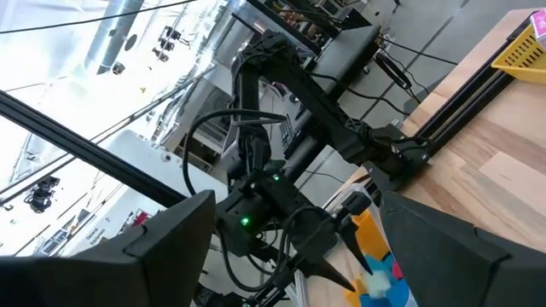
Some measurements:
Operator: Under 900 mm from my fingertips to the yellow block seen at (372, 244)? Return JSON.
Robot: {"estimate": true}
